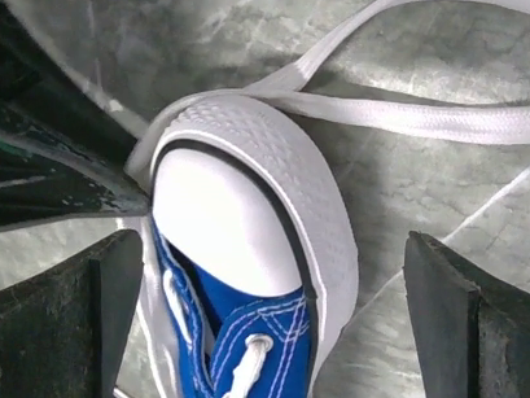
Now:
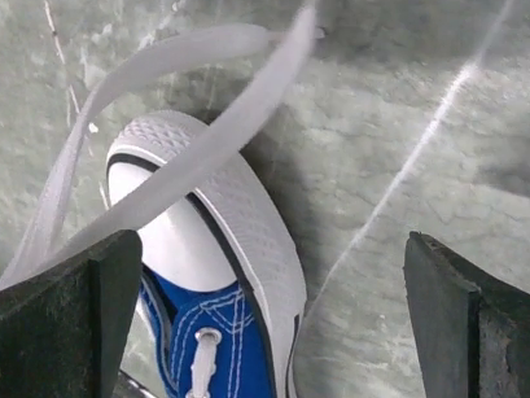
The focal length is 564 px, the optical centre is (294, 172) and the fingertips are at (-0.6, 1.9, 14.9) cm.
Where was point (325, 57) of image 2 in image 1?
[449, 58]
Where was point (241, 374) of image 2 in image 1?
[285, 382]
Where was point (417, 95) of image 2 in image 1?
out of view
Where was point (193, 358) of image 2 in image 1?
[238, 363]
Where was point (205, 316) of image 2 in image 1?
[260, 322]
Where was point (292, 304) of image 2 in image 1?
[343, 311]
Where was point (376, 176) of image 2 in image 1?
[477, 187]
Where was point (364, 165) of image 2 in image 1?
[466, 174]
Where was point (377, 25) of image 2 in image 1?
[525, 30]
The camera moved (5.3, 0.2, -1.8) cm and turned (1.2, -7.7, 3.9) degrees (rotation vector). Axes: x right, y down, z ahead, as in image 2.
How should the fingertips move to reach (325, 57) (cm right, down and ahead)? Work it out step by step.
In image 1: (449, 58)
Lens distortion: small
With the camera's turn undone = (449, 58) rotated by (-1.2, 7.7, -3.9) degrees = (525, 52)
Disparity in x = 525 − 325 = 200 px
Pixels from centre = 525 − 294 = 231 px
Depth = (focal length × move right − pixels from centre × move ahead) ÷ disparity = (564 × 5.3 − 231 × (-1.8)) ÷ 200 = (2989.2 − (-415.8)) ÷ 200 = 3405 ÷ 200 = 17.0 cm
Right of the camera = (x − centre x) × depth ÷ focal length = (325 − 294) × 17.0 ÷ 564 = 0.9 cm
Down from the camera = (y − centre y) × depth ÷ focal length = (57 − 172) × 17.0 ÷ 564 = -3.5 cm
From the fingertips = (right, down, depth) − fingertips = (0.9, -3.5, 17.0) − (-0.6, 1.9, 14.9) = (1.5, -5.4, 2.1) cm
Between the fingers? no
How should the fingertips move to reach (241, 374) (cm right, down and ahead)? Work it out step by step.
In image 1: (285, 382)
Lens distortion: small
With the camera's turn undone = (285, 382) rotated by (-1.2, 7.7, -3.9) degrees = (376, 395)
Disparity in x = 376 − 241 = 135 px
Pixels from centre = 376 − 294 = 82 px
Depth = (focal length × move right − pixels from centre × move ahead) ÷ disparity = (564 × 5.3 − 82 × (-1.8)) ÷ 135 = (2989.2 − (-147.6)) ÷ 135 = 3136.8 ÷ 135 = 23.2 cm
Right of the camera = (x − centre x) × depth ÷ focal length = (241 − 294) × 23.2 ÷ 564 = -2.2 cm
Down from the camera = (y − centre y) × depth ÷ focal length = (374 − 172) × 23.2 ÷ 564 = 8.3 cm
From the fingertips = (right, down, depth) − fingertips = (-2.2, 8.3, 23.2) − (-0.6, 1.9, 14.9) = (-1.6, 6.4, 8.3) cm
Between the fingers? no
